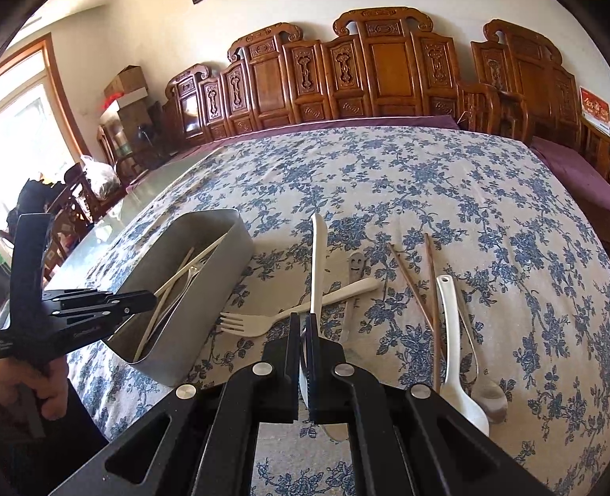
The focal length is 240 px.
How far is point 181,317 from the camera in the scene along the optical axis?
0.185 meters

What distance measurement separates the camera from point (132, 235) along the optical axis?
45.8 centimetres

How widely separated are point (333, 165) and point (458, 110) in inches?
38.19

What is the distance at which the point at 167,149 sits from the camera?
1.669 metres

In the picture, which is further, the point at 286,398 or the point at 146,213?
the point at 146,213

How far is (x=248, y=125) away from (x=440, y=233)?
1.473m

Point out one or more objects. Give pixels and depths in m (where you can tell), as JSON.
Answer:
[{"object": "cream plastic fork", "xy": [288, 315]}, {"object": "metal spoon", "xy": [491, 402]}, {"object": "white ceramic spoon", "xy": [454, 342], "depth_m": 0.140}]

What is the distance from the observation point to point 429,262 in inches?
8.75

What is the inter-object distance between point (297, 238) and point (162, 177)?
29.17 inches

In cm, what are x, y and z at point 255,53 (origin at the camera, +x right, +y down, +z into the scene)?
(-29.4, -118.9, 111.4)

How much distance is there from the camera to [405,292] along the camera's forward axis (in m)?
0.208

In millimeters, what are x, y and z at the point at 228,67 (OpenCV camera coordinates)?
(-495, -1199, 1218)

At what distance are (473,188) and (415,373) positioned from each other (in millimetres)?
296

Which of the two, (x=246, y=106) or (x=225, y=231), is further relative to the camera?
(x=246, y=106)

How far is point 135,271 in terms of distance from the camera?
24.8cm

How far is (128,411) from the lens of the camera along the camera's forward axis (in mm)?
159

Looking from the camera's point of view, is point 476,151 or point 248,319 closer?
point 248,319

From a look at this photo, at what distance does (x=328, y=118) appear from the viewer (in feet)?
3.927
